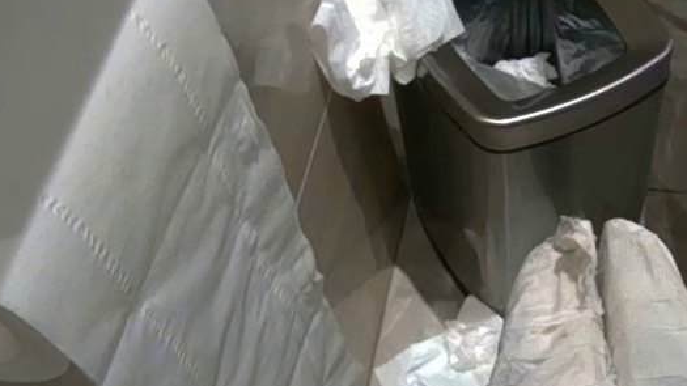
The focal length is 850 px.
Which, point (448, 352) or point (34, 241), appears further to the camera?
point (448, 352)

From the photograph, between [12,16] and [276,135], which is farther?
[276,135]

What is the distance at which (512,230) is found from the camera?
715 mm

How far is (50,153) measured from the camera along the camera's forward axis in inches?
7.87

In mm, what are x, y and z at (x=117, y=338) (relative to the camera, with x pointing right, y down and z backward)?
(-53, 35, -216)

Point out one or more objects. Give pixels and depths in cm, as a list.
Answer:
- toilet paper roll [3,148]: 19.6 cm

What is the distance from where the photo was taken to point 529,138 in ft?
2.02

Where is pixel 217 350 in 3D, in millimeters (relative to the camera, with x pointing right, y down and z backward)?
(-38, 49, -272)

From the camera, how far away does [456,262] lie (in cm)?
82.7

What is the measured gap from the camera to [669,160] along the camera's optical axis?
3.138 ft

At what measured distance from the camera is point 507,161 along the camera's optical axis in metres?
0.64

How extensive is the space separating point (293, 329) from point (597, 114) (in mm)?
367

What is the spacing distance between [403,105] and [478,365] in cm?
26.7

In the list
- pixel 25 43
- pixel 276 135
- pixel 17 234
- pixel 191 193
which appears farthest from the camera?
pixel 276 135

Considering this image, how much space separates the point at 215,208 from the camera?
0.26 metres

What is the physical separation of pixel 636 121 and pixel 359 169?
0.25 metres

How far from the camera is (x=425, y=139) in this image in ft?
2.34

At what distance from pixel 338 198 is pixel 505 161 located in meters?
0.15
